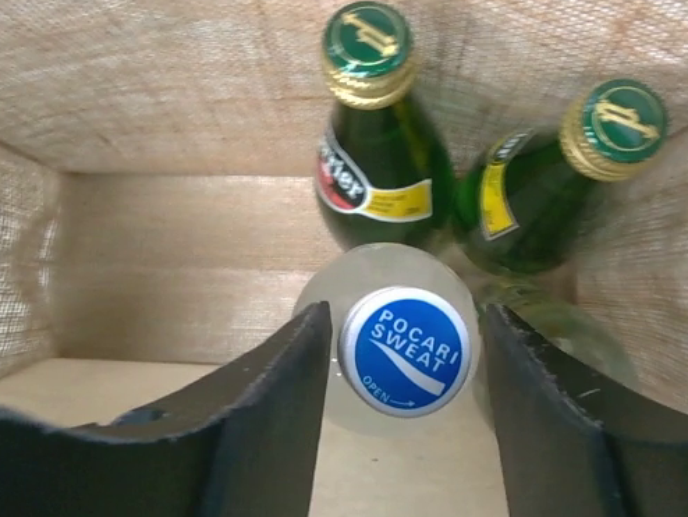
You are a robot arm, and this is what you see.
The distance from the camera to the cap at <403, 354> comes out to 124mm.
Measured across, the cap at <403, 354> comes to 31mm.
